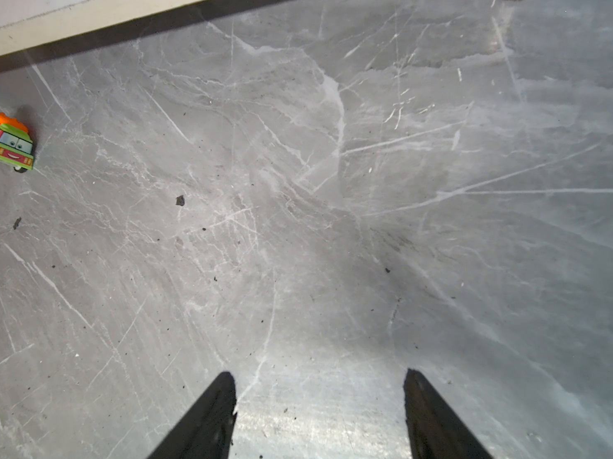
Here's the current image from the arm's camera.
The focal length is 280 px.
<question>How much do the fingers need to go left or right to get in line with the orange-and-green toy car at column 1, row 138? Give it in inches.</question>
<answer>Just about 9.9 in to the left.</answer>
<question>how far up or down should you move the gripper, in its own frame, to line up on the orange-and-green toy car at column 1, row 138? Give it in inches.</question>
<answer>Move 1.8 in up.</answer>
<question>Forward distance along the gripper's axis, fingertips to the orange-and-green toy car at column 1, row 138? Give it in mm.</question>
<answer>Estimated 170 mm.</answer>
